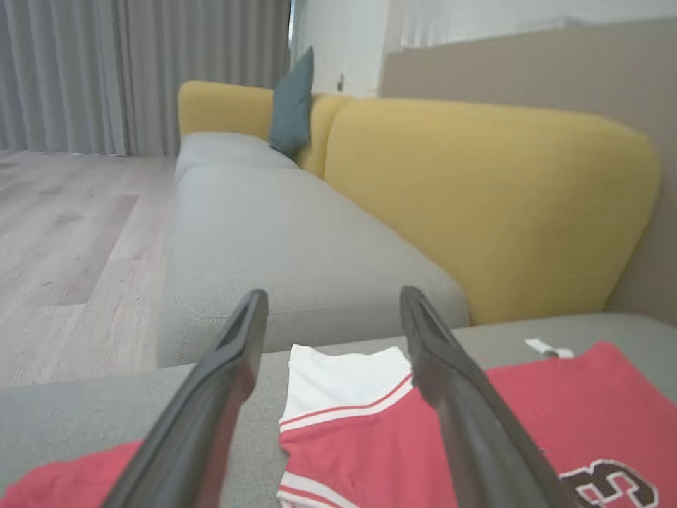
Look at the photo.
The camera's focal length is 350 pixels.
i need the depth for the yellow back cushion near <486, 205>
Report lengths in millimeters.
692 mm
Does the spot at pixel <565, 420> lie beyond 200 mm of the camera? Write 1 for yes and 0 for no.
1
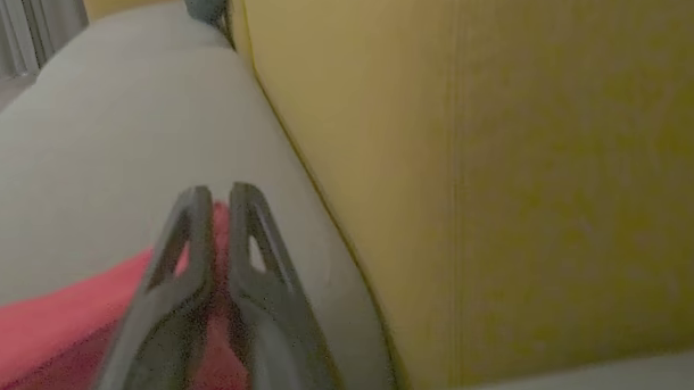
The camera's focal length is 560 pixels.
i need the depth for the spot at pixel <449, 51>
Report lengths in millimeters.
348 mm
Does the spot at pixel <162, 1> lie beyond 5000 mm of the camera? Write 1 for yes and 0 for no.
0
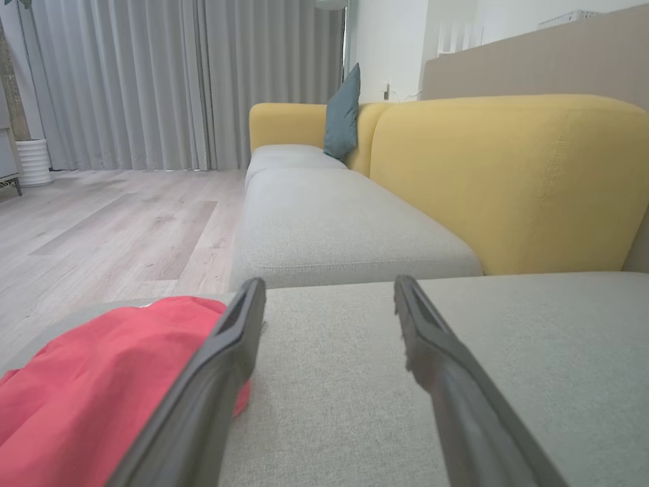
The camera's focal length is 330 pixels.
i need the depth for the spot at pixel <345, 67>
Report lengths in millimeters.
3463 mm
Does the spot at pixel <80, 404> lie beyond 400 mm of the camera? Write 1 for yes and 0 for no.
0
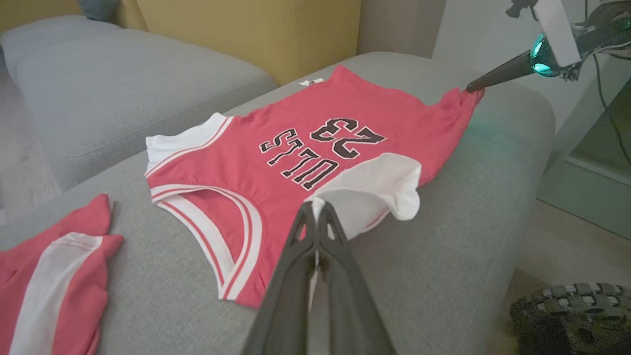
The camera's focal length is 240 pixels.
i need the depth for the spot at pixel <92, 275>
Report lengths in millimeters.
202 mm
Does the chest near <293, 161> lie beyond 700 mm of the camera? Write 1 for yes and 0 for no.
0
